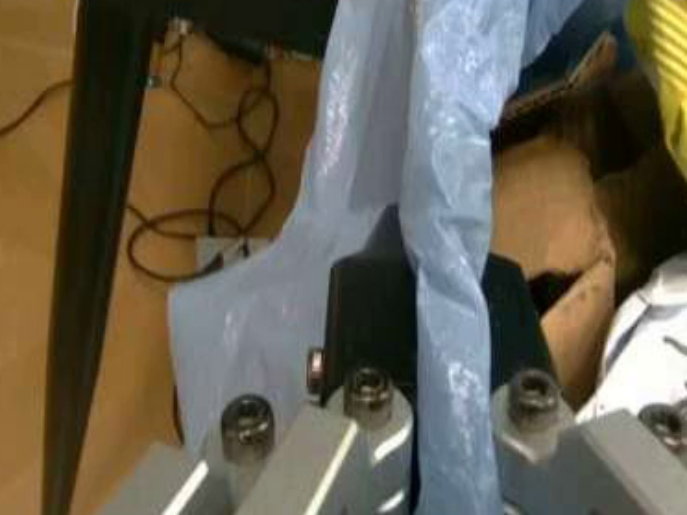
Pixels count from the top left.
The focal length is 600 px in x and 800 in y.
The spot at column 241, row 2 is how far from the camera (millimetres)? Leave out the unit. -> 300
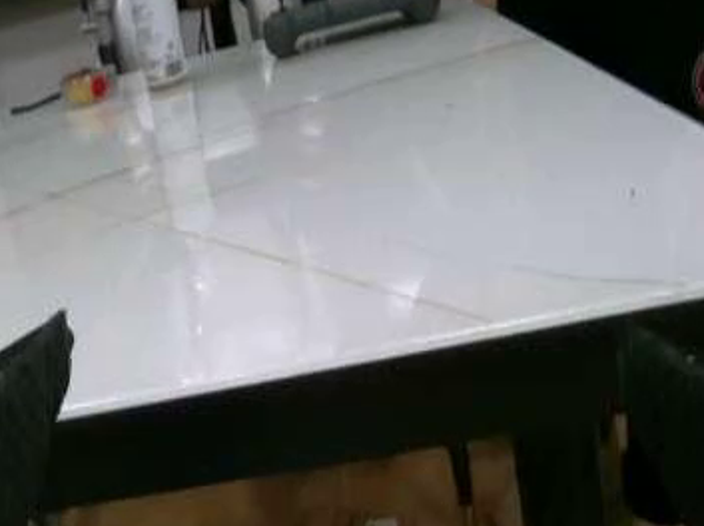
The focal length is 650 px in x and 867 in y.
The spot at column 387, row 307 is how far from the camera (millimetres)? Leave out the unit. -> 276
